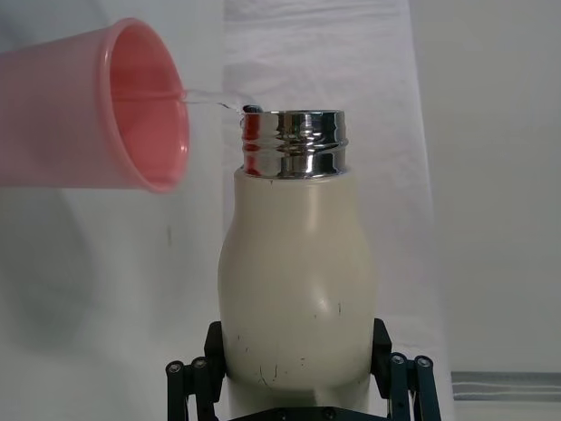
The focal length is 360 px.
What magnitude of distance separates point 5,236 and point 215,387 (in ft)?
0.400

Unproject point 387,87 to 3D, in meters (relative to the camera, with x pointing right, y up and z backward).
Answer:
(0.174, 0.200, -0.581)

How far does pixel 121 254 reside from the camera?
259 millimetres

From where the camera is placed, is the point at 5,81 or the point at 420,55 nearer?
the point at 5,81

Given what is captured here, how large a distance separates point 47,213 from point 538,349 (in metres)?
0.844

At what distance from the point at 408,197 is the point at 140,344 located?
0.421 metres

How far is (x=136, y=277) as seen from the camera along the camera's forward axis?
27.6 cm

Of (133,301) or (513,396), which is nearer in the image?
(133,301)

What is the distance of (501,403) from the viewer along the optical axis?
26.28 inches

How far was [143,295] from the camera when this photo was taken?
11.20 inches

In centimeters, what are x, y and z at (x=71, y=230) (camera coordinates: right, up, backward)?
(-12.3, -1.2, -21.0)

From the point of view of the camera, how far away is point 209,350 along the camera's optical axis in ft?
0.500

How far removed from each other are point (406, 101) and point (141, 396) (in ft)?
1.762

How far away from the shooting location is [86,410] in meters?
0.212

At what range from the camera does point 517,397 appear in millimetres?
667

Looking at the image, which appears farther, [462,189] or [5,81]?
[462,189]

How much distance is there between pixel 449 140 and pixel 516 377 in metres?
0.503

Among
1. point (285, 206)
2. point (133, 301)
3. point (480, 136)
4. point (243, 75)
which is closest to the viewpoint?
point (285, 206)

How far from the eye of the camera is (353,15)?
615 mm

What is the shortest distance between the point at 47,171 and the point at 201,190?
29.4 cm

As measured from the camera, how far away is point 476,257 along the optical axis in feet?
2.422

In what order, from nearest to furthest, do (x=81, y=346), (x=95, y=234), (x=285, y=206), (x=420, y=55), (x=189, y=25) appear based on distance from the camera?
(x=285, y=206) → (x=81, y=346) → (x=95, y=234) → (x=189, y=25) → (x=420, y=55)

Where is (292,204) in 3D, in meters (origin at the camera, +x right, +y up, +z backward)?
(0.004, 0.002, -0.123)
